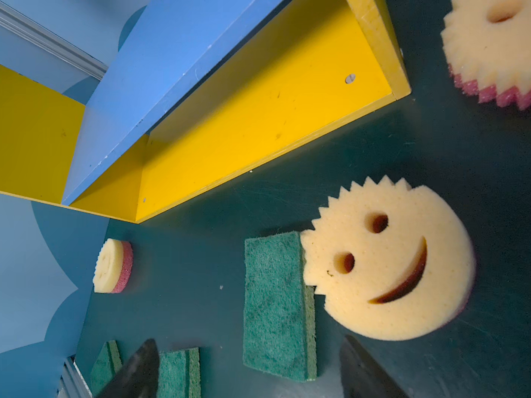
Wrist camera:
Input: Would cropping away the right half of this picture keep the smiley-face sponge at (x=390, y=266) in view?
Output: no
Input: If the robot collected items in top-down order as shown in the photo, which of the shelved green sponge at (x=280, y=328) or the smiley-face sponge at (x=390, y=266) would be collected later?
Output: the shelved green sponge
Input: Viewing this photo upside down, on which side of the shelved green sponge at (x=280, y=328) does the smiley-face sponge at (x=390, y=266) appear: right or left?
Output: left
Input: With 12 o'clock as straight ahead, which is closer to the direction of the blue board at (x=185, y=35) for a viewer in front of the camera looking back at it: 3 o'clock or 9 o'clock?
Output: 3 o'clock
